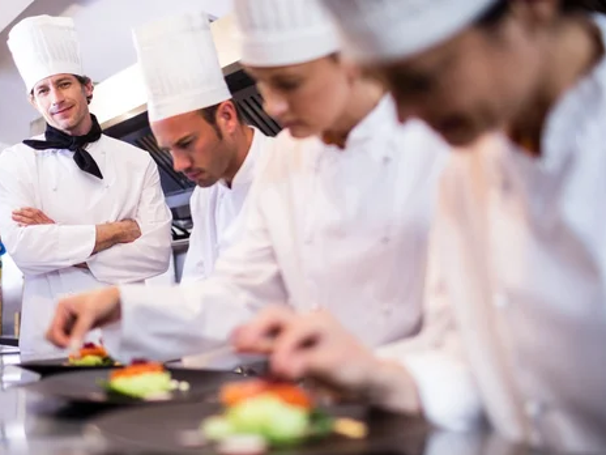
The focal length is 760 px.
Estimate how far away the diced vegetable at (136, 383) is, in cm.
116.3
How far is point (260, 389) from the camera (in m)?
0.789
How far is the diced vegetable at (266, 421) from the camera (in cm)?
72.7
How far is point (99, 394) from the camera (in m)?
1.255
